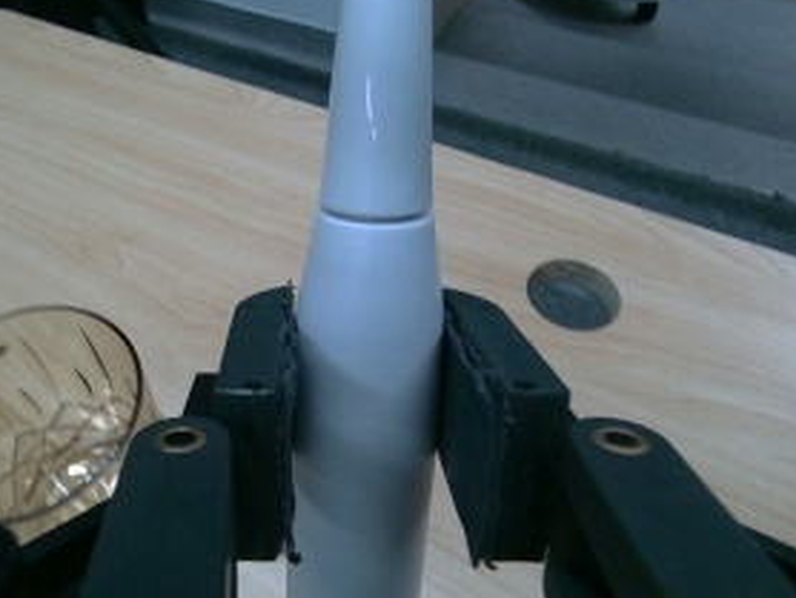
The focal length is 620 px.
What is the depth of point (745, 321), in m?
0.322
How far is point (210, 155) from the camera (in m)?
0.414
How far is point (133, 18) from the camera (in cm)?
139.3
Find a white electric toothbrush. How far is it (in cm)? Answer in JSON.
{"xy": [367, 284], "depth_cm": 8.5}
